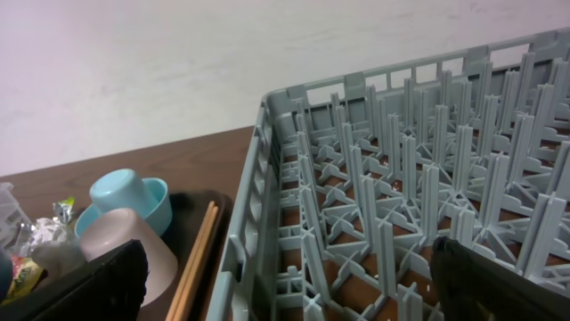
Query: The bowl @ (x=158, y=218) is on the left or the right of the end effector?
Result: left
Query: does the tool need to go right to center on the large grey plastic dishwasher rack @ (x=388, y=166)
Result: yes
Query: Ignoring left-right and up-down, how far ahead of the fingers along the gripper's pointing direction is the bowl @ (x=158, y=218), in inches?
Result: 8.6 in
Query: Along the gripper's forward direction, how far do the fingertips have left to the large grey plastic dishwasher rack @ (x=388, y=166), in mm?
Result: 269 mm
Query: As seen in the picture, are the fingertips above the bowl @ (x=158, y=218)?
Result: no
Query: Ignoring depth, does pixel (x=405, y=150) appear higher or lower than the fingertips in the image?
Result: higher
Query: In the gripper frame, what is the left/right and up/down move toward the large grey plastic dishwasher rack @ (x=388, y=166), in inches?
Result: 5.4 in right and 3.7 in down
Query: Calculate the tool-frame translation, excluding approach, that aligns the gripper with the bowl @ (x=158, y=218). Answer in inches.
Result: 6.0 in left and 5.6 in down
